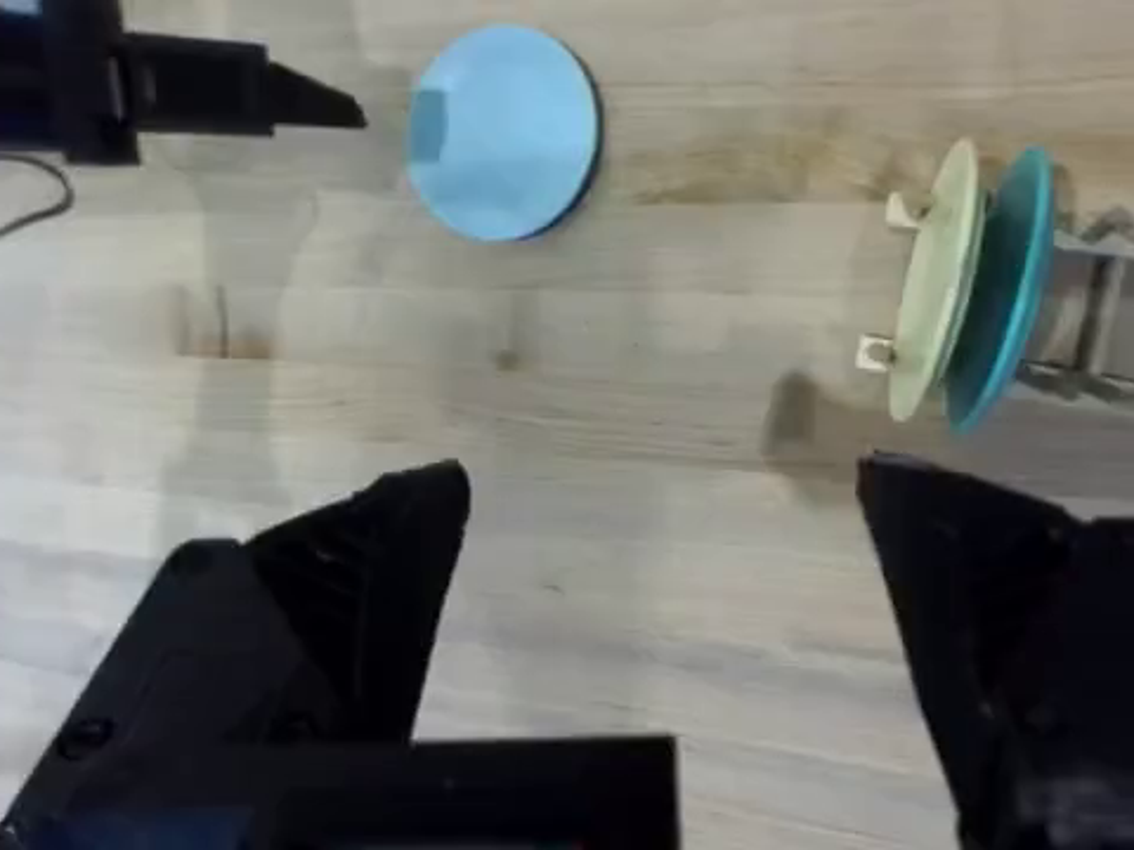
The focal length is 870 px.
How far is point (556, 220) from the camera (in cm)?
46.5
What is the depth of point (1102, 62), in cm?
38.2
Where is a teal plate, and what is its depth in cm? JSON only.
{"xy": [1017, 227], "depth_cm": 30.7}
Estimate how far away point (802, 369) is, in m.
0.433
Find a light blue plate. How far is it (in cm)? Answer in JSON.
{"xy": [502, 138], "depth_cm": 47.0}
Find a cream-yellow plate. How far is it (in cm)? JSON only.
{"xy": [943, 256], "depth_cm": 32.6}
